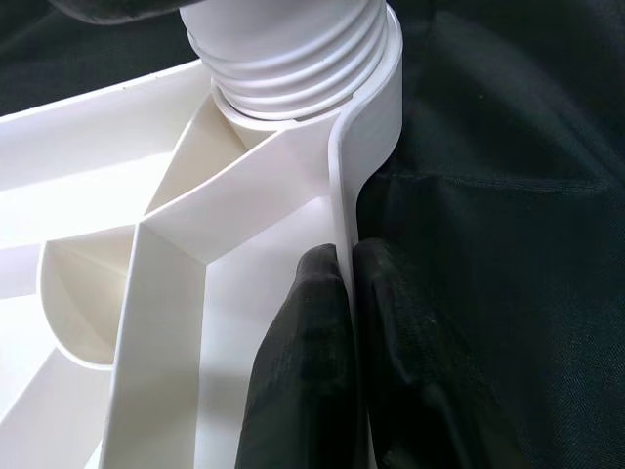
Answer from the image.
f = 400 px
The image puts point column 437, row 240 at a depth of 0.124 meters.
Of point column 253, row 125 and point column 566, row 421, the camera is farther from point column 253, row 125.
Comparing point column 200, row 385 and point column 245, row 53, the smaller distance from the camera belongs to point column 245, row 53.
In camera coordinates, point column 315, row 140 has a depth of 0.113 meters.
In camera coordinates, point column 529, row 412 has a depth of 0.096 meters.
